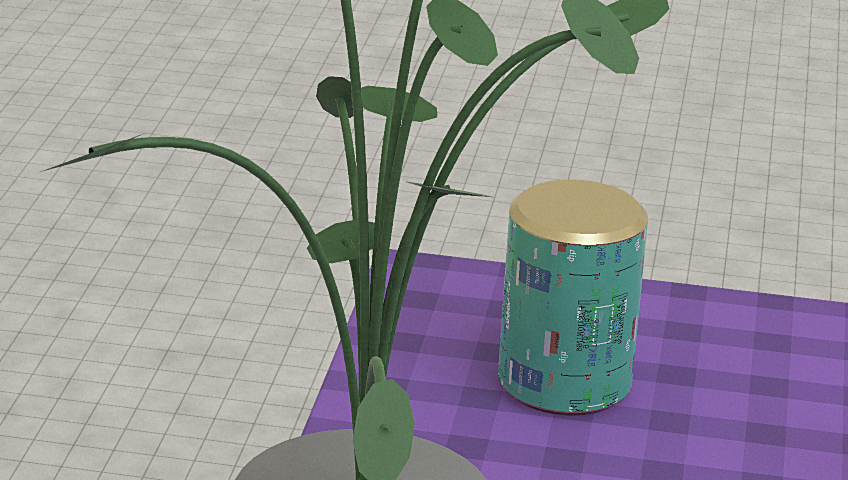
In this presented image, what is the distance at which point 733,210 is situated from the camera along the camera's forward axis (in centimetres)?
351.4

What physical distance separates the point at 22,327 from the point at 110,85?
0.806 metres

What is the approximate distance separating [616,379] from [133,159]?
93.23 inches

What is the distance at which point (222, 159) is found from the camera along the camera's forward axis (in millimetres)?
3591

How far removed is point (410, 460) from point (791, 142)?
9.102ft

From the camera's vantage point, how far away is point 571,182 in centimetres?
128.8

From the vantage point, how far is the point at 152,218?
133.97 inches

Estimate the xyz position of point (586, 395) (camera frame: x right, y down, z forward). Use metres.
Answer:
(0.087, 0.084, 1.274)

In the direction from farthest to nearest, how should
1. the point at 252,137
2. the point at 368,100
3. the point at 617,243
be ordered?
the point at 252,137 → the point at 617,243 → the point at 368,100

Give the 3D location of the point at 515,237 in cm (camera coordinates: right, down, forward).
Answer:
(4.8, -0.1, 125.4)

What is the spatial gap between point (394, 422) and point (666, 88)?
3.128 metres

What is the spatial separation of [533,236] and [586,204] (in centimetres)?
4.2

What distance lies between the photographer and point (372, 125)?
12.233ft

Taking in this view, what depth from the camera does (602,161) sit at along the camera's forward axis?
3648 millimetres

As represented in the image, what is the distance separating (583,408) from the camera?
1.277 meters

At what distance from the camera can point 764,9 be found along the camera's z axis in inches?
167.75

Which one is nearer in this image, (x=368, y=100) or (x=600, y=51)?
(x=600, y=51)

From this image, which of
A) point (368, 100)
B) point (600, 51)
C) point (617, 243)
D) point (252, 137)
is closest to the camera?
point (600, 51)

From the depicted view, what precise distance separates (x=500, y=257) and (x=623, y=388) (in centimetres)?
205.6

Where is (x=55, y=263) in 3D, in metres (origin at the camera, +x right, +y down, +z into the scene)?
(-0.507, 0.032, 3.266)

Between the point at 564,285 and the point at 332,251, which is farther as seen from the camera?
the point at 564,285

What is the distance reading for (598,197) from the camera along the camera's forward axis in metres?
1.273

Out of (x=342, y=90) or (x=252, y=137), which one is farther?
(x=252, y=137)
